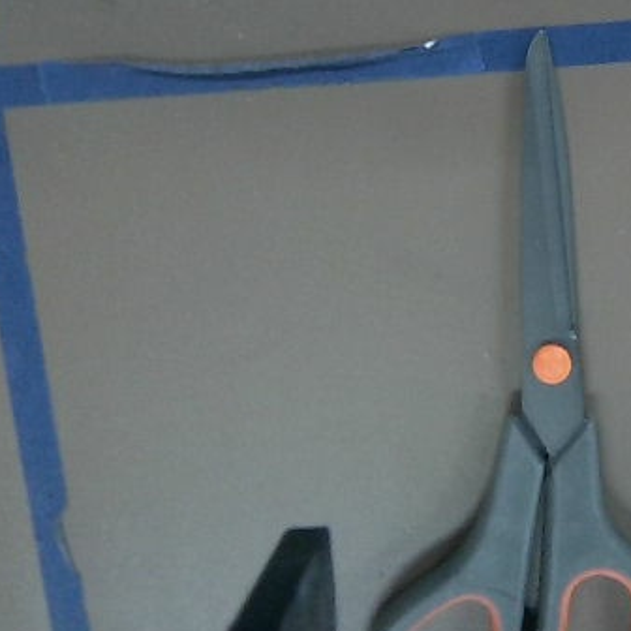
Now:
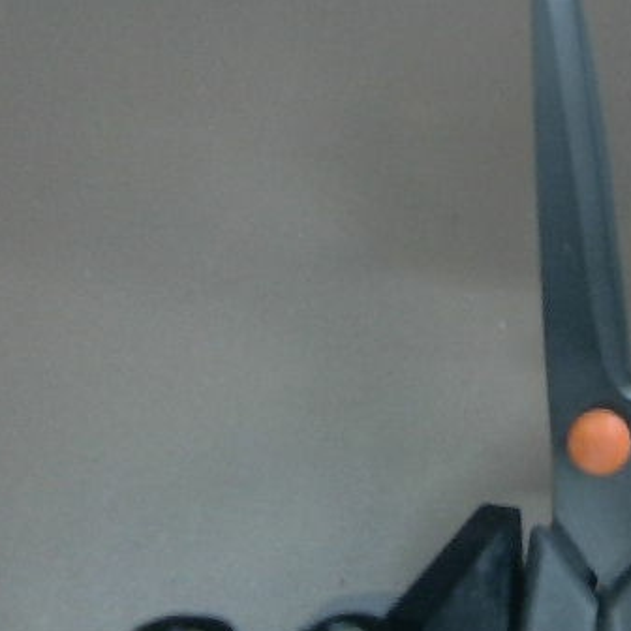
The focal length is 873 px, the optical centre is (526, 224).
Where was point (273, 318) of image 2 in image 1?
[302, 372]
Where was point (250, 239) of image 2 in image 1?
[276, 312]
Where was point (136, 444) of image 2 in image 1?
[205, 484]
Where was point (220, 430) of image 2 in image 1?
[271, 466]
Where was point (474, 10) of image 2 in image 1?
[431, 111]
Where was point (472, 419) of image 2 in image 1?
[471, 434]
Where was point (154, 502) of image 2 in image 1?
[226, 528]
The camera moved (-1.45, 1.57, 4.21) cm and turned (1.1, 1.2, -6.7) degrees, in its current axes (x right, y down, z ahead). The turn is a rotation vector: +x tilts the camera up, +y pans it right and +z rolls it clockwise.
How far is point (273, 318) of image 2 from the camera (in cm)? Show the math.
In image 1: (302, 372)
Lens distortion: small
Corrected for the turn = (302, 372) rotated by (-1.1, -1.2, 6.7) degrees = (265, 362)
Disparity in y = 362 - 318 = 44 px
Pixels from centre = 362 - 224 = 138 px
Depth = (focal length * move down - pixels from centre * move ahead) / disparity = (873 * 1.57 - 138 * 4.21) / 44 = (1370.61 - 580.98) / 44 = 789.63 / 44 = 17.9 cm
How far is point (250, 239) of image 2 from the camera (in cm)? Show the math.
In image 1: (276, 312)
Lens distortion: small
Corrected for the turn = (276, 312) rotated by (-1.1, -1.2, 6.7) degrees = (246, 298)
Disparity in y = 298 - 239 = 59 px
Pixels from centre = 298 - 224 = 74 px
Depth = (focal length * move down - pixels from centre * move ahead) / disparity = (873 * 1.57 - 74 * 4.21) / 59 = (1370.61 - 311.54) / 59 = 1059.07 / 59 = 18.0 cm
